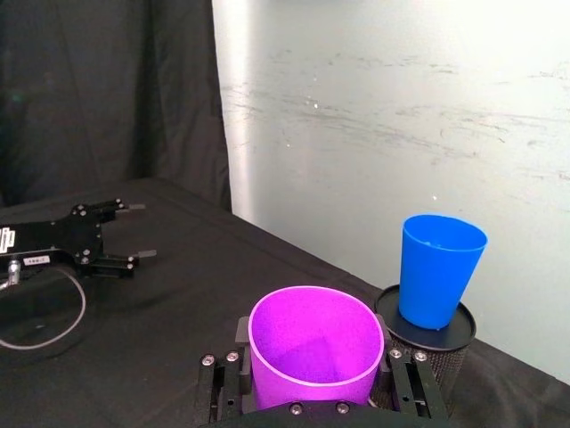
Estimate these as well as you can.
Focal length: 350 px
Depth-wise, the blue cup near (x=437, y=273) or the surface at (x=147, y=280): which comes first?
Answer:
blue cup near (x=437, y=273)
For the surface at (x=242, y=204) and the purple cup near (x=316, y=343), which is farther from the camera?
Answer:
surface at (x=242, y=204)
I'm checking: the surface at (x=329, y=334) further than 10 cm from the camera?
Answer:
Yep
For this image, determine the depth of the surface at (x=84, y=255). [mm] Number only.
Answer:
352
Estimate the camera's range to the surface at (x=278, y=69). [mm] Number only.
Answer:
877
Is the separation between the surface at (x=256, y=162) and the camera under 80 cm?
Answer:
Nope
